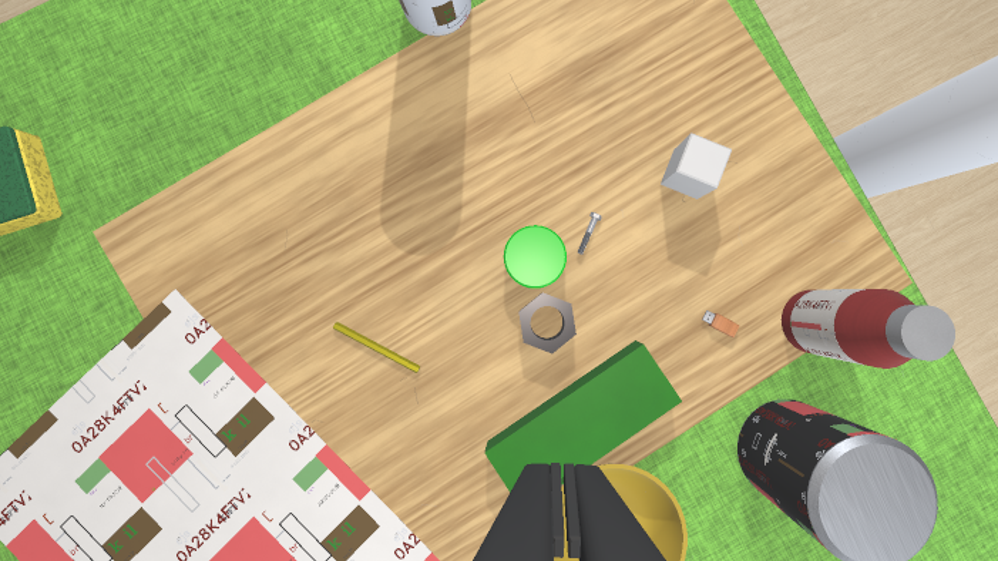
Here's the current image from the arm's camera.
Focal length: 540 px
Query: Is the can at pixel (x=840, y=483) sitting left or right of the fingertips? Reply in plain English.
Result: Hmm, right.
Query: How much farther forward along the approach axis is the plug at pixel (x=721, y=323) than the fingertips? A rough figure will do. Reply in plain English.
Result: Around 0.26 m to go.
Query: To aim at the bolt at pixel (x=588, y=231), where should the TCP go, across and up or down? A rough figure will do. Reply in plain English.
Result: Correction is 0.03 m to the right and 0.01 m up.
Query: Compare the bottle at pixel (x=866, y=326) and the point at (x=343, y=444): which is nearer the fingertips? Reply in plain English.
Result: That would be the bottle at pixel (x=866, y=326).
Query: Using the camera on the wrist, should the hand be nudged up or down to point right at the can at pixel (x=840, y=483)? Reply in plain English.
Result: That's a move down.
